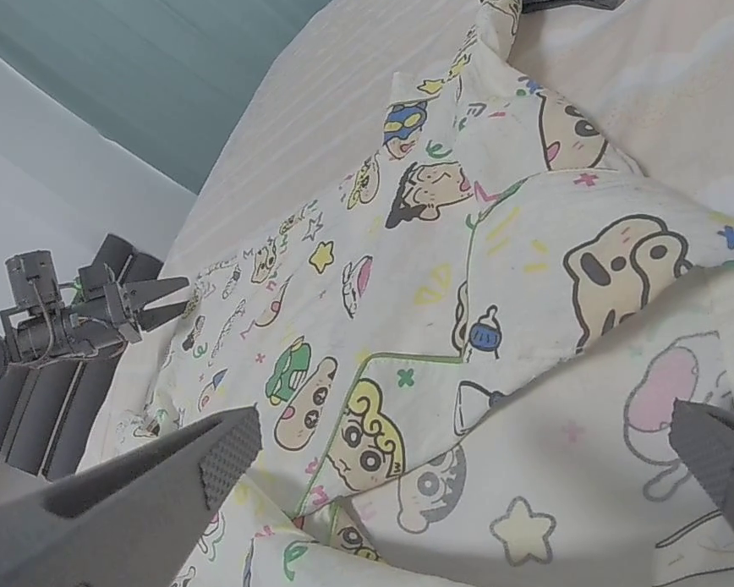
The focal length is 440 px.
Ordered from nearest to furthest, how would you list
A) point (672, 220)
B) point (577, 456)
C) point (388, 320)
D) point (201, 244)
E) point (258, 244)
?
point (672, 220)
point (577, 456)
point (388, 320)
point (258, 244)
point (201, 244)

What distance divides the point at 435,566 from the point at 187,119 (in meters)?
2.309

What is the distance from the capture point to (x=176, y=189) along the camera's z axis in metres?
2.485

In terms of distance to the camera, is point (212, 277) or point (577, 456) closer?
point (577, 456)

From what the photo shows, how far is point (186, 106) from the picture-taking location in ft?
6.457

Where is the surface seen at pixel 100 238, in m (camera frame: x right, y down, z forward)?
(-1.394, -0.224, 2.151)

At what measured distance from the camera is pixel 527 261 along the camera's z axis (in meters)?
0.141

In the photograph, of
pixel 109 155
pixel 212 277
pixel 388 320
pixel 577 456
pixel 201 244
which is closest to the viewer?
pixel 577 456

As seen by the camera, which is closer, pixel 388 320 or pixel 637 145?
pixel 637 145

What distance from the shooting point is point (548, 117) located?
160 millimetres

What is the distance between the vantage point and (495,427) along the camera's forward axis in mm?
156

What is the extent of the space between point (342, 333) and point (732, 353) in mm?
198

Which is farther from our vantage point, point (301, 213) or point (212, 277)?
point (212, 277)

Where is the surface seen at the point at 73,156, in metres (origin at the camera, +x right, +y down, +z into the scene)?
(-1.585, -0.635, 2.072)

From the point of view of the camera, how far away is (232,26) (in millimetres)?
1528

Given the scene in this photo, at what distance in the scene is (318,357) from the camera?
271 millimetres

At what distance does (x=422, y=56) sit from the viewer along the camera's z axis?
37.0 cm

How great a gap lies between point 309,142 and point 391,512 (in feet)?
1.434

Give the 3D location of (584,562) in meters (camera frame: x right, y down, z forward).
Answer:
(0.059, 0.083, 0.113)

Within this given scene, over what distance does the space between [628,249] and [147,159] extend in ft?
8.786

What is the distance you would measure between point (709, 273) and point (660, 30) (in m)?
0.129

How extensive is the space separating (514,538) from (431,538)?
0.036 metres

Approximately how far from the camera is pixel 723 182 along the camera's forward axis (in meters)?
0.114
